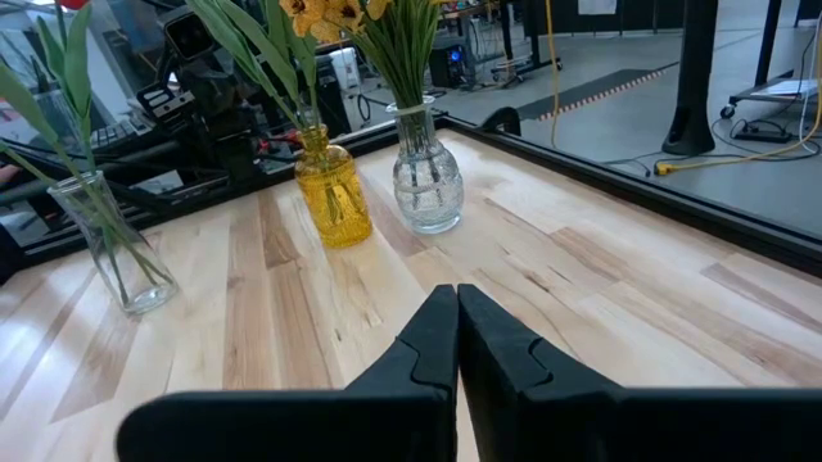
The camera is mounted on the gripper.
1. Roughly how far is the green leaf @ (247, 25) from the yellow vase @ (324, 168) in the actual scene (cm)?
14.5 centimeters
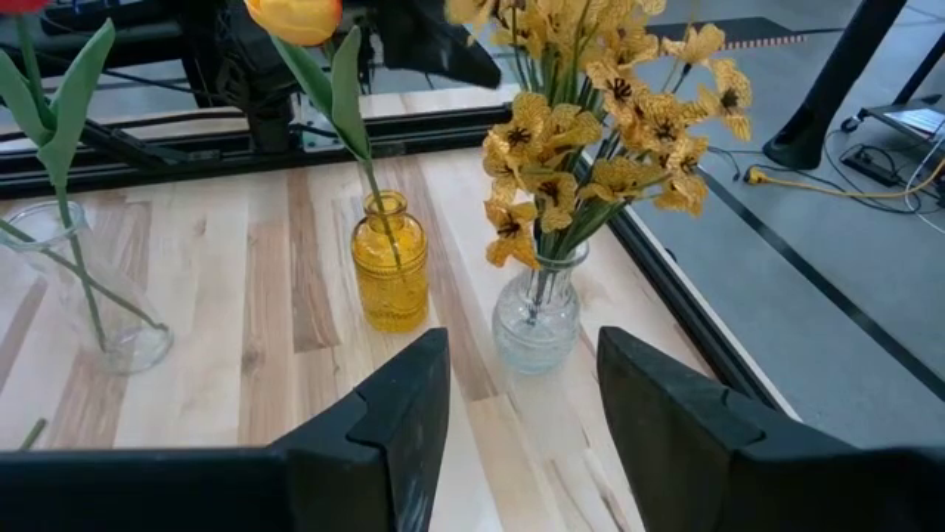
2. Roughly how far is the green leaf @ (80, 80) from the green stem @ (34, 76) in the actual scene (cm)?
2.0 centimeters
